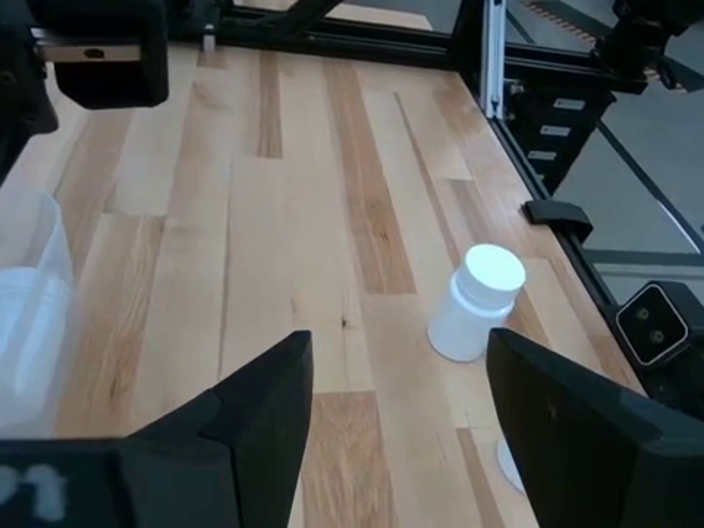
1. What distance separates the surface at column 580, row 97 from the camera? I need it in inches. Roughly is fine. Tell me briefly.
Estimated at 26 inches.
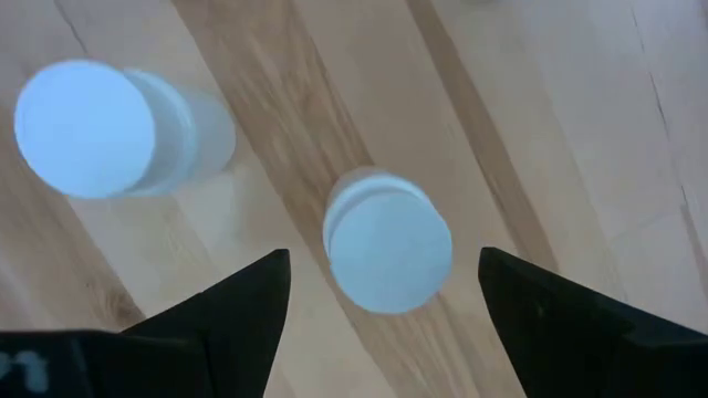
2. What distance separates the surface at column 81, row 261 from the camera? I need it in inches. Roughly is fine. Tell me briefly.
Estimated at 7 inches.
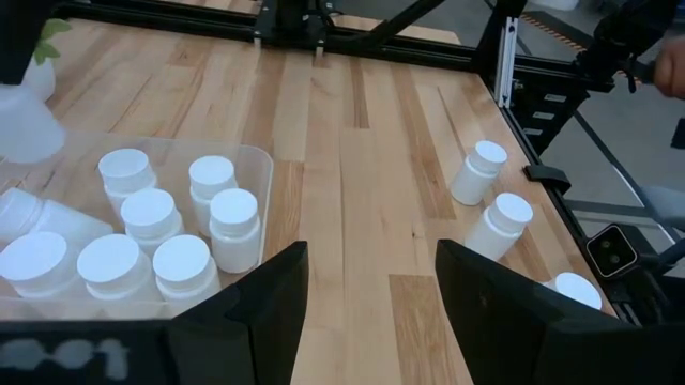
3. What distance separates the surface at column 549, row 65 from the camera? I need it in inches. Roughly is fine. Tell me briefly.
Estimated at 27 inches.
